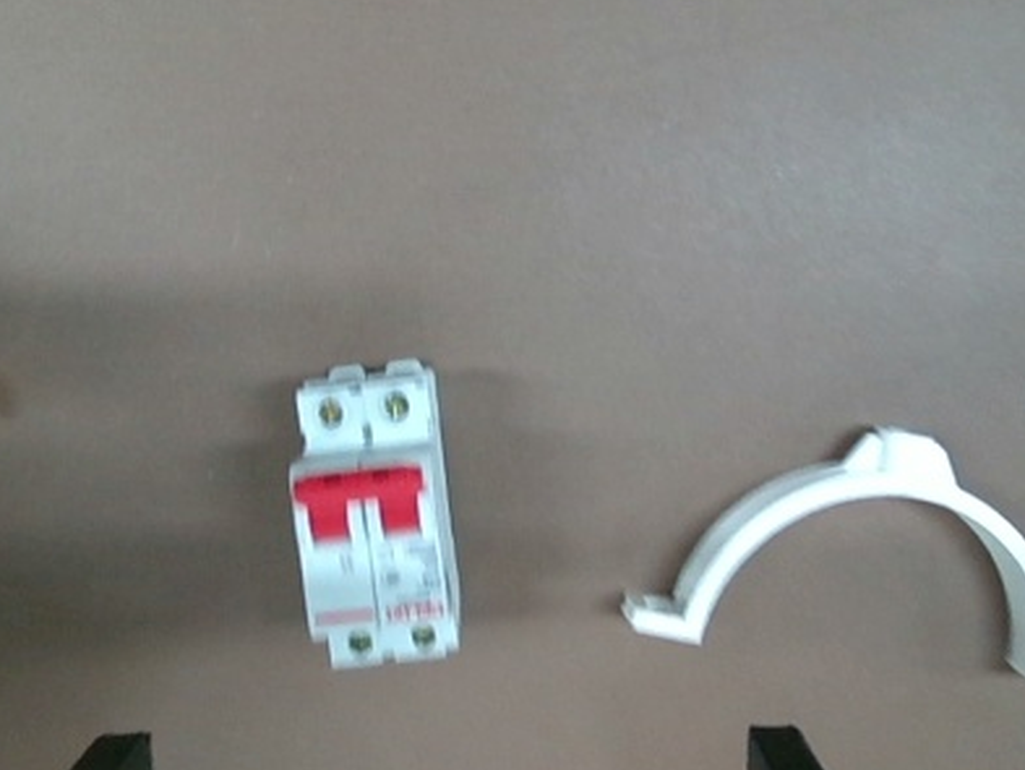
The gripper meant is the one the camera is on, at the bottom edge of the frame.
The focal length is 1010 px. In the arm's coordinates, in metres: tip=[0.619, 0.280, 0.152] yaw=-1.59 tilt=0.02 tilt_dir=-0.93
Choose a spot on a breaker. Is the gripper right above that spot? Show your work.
Breaker: pixel (374, 512)
Spot straight below the gripper: (470, 523)
Gap right in the image: about -0.020 m
Gap up in the image: about 0.021 m
Image right, in the arm's axes = (cos(yaw), sin(yaw)) = (cos(-1.59), sin(-1.59)) = (-0.019, -1.000)
Image up, in the arm's axes = (-sin(yaw), cos(yaw)) = (1.000, -0.019)
Move = gap right * image right + gap up * image up = -0.020 * (-0.019, -1.000) + 0.021 * (1.000, -0.019) = (0.021, 0.020) m
Goal = tip + move = (0.619, 0.280) + (0.021, 0.020) = (0.640, 0.300) m
Distance to move = sqrt(0.021^2 + 0.020^2) = 0.029 m
Lined up (within 0.02 m)? 0.029 >= 0.02, so no
